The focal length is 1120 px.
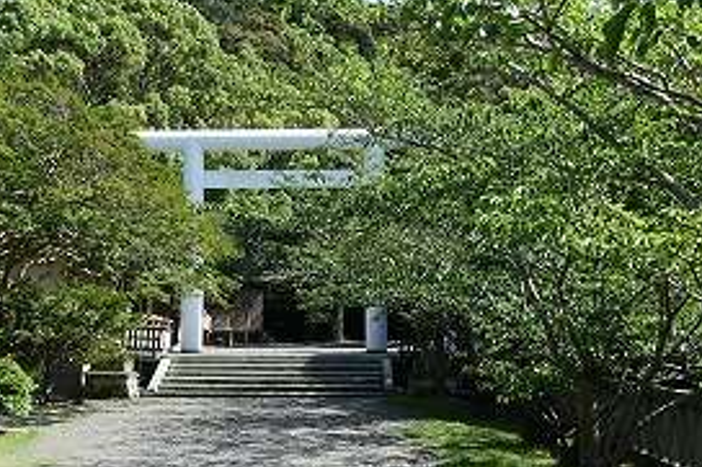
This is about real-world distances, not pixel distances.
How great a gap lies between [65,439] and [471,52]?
9.45m

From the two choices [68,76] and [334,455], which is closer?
[334,455]

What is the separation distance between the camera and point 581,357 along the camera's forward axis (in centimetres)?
903

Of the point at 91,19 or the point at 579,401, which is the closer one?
the point at 579,401

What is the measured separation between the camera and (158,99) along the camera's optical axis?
35.8 m

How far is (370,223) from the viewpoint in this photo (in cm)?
1335

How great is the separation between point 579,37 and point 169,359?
68.0 feet

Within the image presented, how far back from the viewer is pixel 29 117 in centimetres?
1529

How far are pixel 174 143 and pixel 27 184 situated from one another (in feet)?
35.0

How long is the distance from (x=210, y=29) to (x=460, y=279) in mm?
29658

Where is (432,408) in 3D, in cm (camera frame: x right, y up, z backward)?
(135, -293, -1894)

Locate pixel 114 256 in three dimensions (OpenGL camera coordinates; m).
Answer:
(-3.51, -0.34, -16.54)

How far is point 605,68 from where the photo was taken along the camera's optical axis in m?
3.57

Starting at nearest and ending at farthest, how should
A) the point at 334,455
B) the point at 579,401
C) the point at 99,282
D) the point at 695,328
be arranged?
the point at 695,328
the point at 579,401
the point at 334,455
the point at 99,282

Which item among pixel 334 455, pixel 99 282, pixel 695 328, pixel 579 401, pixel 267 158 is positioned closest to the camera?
pixel 695 328

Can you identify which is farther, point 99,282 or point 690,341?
point 99,282

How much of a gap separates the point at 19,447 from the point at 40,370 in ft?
16.9

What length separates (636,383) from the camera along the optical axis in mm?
8719

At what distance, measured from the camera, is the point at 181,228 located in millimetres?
17064

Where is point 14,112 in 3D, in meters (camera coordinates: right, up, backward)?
(-4.63, 1.67, -15.17)

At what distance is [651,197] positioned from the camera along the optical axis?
6.44 meters

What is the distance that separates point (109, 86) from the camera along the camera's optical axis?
3568 centimetres

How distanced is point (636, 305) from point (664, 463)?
3763 mm
